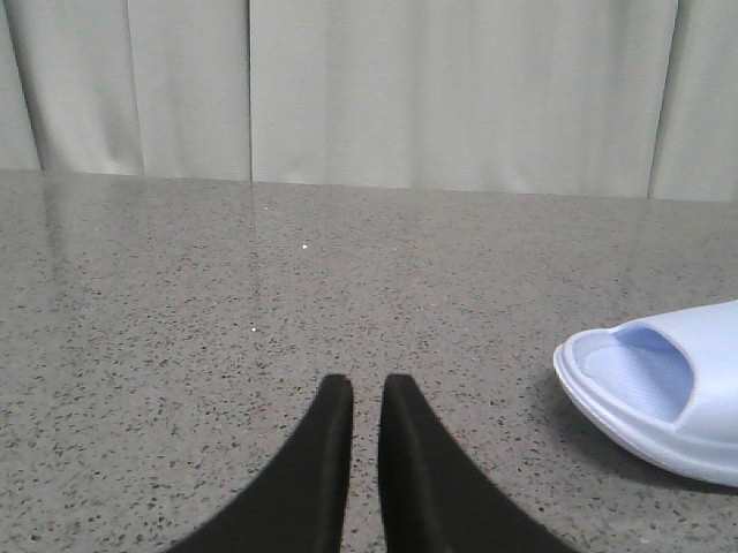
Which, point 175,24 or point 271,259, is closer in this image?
point 271,259

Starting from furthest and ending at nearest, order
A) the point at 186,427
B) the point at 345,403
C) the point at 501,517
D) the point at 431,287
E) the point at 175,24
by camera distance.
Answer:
the point at 175,24, the point at 431,287, the point at 186,427, the point at 345,403, the point at 501,517

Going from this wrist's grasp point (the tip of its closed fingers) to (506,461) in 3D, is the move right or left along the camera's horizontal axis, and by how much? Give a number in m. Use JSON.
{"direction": "right", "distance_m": 0.058}

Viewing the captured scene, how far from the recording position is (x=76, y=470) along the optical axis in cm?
22.8

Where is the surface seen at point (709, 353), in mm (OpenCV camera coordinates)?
(141, 41, 238)

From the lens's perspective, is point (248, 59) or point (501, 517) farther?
point (248, 59)

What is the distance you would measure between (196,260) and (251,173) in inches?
9.10

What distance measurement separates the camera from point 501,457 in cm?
24.2

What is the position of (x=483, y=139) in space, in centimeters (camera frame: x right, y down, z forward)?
(12.4, -12.4, 62.1)

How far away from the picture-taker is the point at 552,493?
0.224 meters

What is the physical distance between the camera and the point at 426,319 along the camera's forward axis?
1.156 ft

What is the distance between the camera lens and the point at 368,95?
60.0 cm

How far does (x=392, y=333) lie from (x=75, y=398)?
0.546ft

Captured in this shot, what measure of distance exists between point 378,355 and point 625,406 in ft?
0.420

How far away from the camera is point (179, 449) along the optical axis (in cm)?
24.0

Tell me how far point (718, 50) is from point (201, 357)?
22.66 inches

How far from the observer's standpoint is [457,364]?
1.002 ft

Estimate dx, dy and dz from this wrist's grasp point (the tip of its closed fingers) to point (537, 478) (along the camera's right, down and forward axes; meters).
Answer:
(0.068, 0.058, 0.115)

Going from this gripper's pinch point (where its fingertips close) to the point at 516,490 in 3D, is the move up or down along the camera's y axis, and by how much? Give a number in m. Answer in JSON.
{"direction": "down", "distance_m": 0.060}

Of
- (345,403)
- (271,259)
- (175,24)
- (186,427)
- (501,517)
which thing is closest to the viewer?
(501,517)

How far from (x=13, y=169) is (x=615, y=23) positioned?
0.670m

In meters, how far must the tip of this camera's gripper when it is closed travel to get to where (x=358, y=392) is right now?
0.167

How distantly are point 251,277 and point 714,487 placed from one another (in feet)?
0.961

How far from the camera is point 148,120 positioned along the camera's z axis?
622 mm

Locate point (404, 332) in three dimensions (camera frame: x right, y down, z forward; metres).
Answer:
(0.020, 0.047, 0.336)

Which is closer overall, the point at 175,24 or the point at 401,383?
the point at 401,383

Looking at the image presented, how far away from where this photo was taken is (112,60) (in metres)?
0.601
